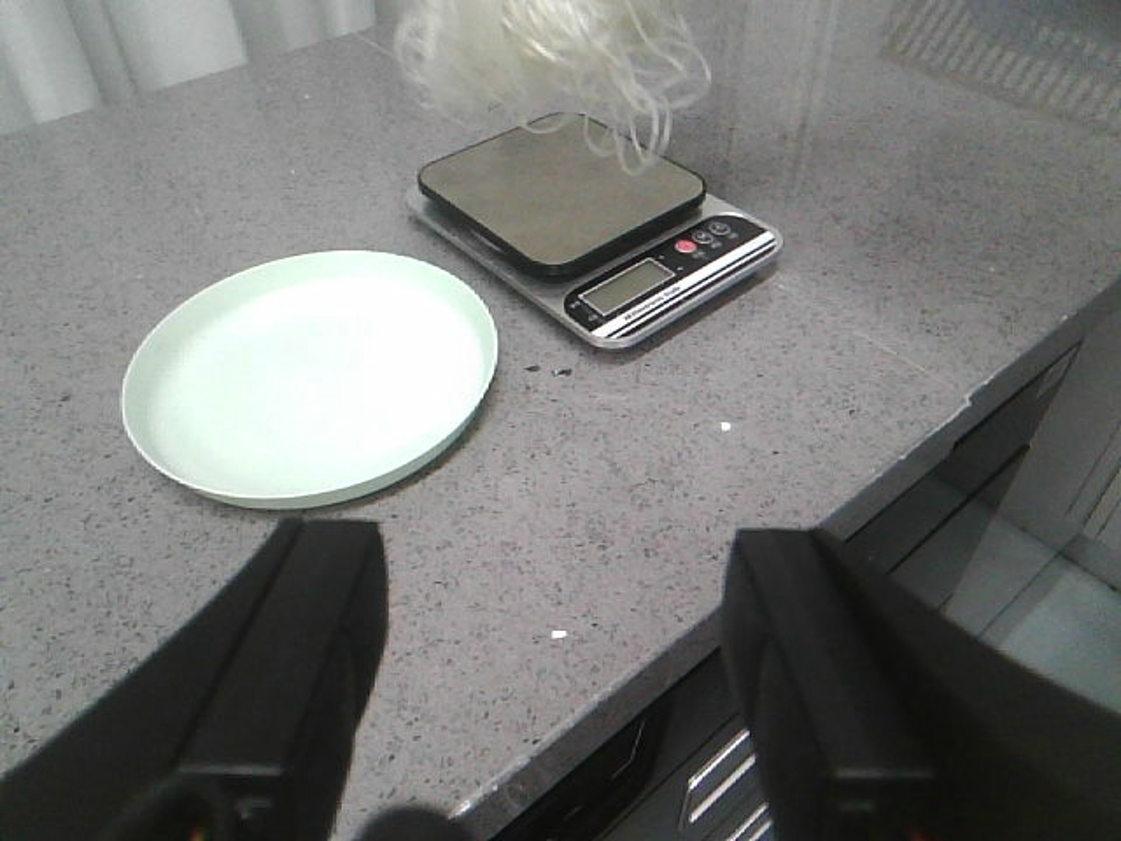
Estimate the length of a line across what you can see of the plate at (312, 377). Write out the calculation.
Real span: about 17.8 cm
Edges: (125, 427), (494, 334)
Span in pixels = sqrt((494 - 125)^2 + (427 - 334)^2) = 381 px
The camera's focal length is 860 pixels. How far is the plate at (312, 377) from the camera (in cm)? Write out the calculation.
Distance from the camera = focal length * real span / span in pixels = 860 * 17.8 / 381 = 40.2 cm
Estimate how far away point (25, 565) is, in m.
0.370
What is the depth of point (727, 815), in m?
0.636
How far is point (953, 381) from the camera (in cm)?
44.0
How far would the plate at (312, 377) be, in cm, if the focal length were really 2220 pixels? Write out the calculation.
Distance from the camera = focal length * real span / span in pixels = 2220 * 17.8 / 381 = 103.7 cm
